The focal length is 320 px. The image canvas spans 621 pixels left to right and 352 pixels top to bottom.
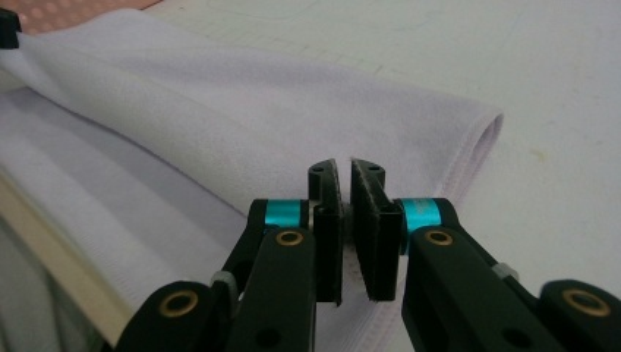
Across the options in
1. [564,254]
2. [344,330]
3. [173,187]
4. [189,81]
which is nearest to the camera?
[344,330]

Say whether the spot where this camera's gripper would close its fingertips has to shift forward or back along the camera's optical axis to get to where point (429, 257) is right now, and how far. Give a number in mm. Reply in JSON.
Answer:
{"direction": "back", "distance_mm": 49}

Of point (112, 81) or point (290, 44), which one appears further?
point (290, 44)

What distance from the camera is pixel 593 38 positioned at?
255 millimetres

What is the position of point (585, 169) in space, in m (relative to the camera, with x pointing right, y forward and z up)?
(0.151, 0.174, 0.003)

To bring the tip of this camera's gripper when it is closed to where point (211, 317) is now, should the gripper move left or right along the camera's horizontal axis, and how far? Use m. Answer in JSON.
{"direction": "left", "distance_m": 0.025}

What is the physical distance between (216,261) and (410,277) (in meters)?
0.12

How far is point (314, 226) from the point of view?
0.08 meters

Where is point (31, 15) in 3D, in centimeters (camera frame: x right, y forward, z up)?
(-29.8, 33.9, 17.1)

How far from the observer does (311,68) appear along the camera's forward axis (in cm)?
24.0

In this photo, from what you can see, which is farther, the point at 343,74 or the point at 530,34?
the point at 530,34

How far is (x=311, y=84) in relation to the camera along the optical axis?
233mm

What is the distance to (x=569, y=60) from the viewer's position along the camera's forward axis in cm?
24.0

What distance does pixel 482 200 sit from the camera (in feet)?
0.55

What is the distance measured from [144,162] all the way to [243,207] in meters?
0.10

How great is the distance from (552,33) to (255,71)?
0.826ft

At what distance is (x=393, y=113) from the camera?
19.4 cm

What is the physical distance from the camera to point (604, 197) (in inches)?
6.36

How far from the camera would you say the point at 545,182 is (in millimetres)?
171

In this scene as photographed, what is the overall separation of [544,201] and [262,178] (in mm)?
144

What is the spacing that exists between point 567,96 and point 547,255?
13.1cm

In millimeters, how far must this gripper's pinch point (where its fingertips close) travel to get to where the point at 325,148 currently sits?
85

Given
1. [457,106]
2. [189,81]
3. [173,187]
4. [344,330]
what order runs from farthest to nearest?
[189,81] → [173,187] → [457,106] → [344,330]

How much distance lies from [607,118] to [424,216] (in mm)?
202

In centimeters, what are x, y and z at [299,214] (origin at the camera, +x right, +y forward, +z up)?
(-0.3, 8.2, -1.0)

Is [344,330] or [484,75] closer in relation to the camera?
[344,330]

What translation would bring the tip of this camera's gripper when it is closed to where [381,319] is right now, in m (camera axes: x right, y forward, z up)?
(0.016, -0.001, -0.044)
